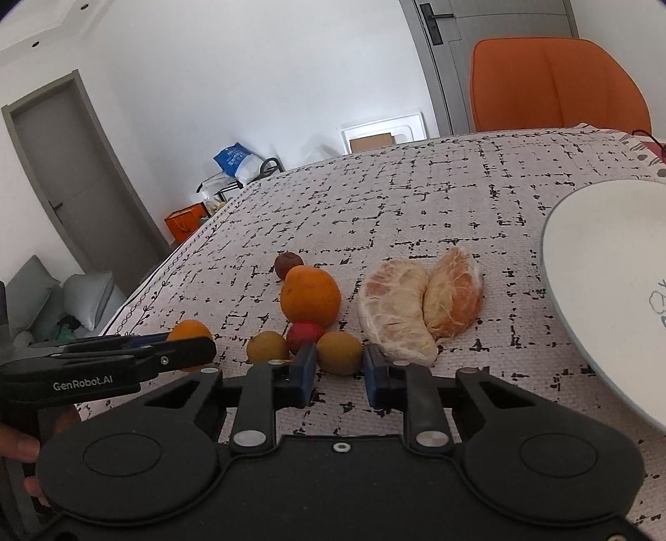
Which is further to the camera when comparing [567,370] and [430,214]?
[430,214]

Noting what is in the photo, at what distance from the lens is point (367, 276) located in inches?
7.96

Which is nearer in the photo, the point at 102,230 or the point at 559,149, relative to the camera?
the point at 559,149

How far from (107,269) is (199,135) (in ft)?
4.376

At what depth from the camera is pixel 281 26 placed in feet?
4.209

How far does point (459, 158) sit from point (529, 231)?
17.0 cm

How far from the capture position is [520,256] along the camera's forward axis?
0.192m

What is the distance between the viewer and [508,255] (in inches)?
7.78

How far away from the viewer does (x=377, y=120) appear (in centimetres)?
154.8

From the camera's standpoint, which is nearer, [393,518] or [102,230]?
[393,518]

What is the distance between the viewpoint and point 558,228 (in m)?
0.151

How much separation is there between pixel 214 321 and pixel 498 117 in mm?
615

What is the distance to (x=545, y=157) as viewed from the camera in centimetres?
28.0

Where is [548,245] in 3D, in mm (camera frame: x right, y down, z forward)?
(111, -16, 141)

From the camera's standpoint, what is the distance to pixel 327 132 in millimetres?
1679

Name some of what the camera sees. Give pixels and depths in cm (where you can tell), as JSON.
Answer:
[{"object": "small dark brown fruit", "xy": [288, 264]}, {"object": "small yellow-brown round fruit", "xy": [339, 352], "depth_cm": 13.9}, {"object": "similar yellow-brown fruit", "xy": [267, 346], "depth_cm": 18.4}, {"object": "shallow white round plate", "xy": [604, 266], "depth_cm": 14.3}, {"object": "small red fruit", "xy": [304, 335]}]

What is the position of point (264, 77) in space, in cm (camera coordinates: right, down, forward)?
(-45.4, -116.4, 152.4)

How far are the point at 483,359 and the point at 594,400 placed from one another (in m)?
0.066
